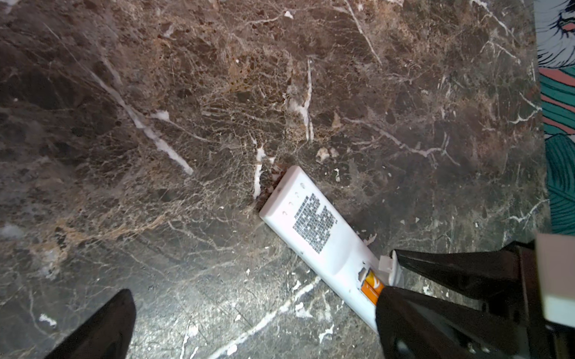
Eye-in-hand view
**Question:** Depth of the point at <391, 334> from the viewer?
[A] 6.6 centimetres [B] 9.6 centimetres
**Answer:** B

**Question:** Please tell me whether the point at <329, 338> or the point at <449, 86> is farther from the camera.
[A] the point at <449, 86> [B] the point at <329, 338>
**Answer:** A

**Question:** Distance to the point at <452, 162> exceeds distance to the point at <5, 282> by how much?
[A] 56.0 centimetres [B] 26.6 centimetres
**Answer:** B

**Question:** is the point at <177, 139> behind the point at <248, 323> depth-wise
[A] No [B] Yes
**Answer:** A

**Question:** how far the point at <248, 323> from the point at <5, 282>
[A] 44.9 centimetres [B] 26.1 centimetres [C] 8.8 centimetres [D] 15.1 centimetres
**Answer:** D

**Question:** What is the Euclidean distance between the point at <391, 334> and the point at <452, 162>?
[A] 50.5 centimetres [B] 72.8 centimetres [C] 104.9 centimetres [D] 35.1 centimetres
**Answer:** D

